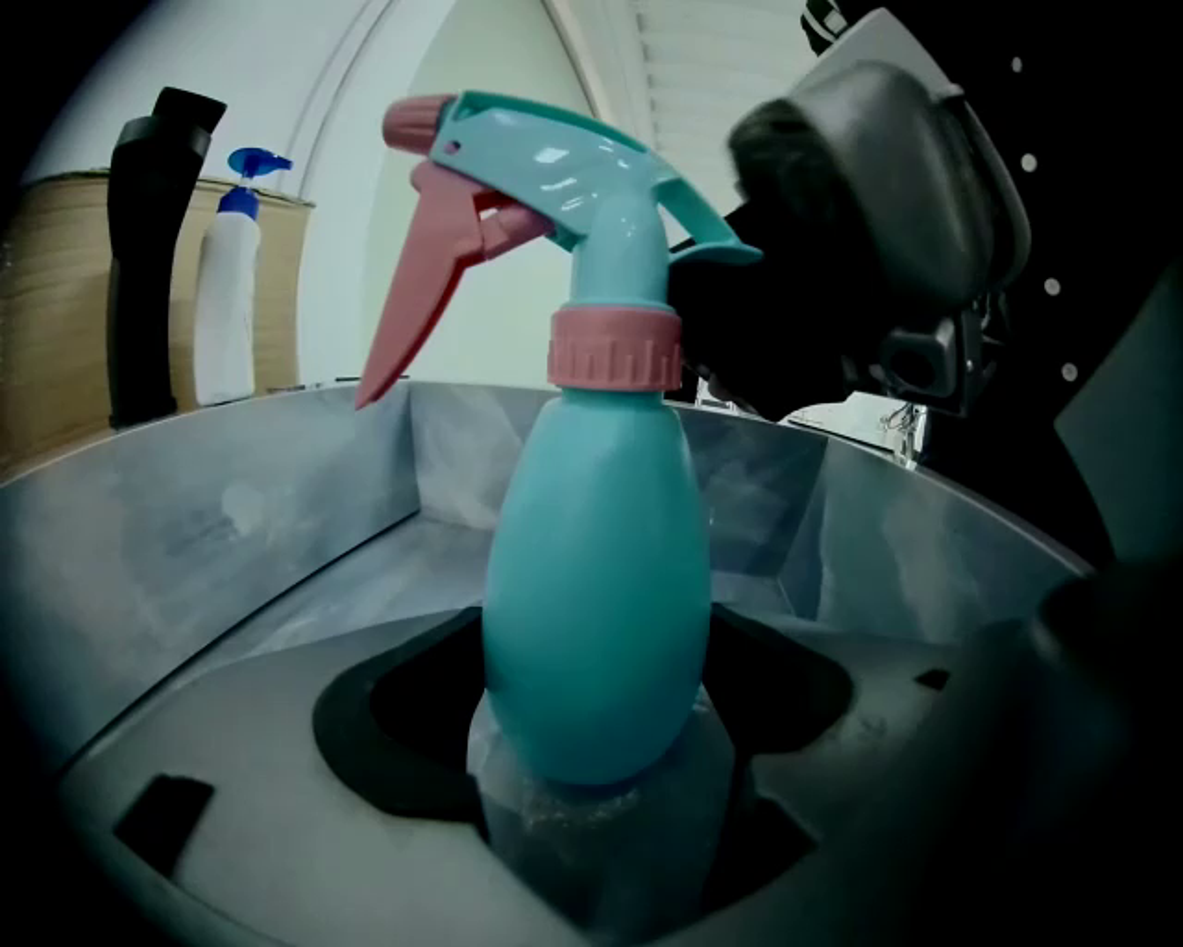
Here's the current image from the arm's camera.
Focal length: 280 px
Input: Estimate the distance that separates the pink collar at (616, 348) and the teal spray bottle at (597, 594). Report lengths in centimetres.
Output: 5.3 cm
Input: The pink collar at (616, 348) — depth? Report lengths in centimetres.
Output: 5.7 cm
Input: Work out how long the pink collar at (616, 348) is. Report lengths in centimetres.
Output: 3.1 cm
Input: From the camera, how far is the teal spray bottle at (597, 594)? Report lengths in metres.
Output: 0.056 m
